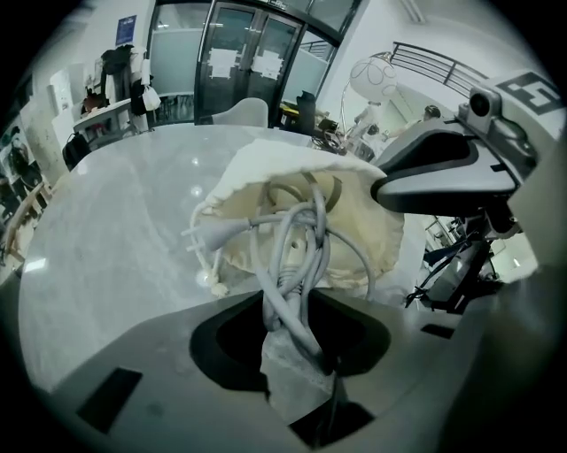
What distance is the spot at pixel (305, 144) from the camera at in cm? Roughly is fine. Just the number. 46
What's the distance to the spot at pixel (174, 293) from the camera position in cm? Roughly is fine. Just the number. 10
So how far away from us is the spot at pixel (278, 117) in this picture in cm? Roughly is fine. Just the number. 256
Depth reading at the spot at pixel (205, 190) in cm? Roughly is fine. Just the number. 19
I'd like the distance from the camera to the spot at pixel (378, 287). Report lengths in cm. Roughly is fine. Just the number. 18
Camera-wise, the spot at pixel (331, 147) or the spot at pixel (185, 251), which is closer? spot at pixel (185, 251)
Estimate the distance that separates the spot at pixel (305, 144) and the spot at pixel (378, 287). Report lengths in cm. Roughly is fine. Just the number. 50
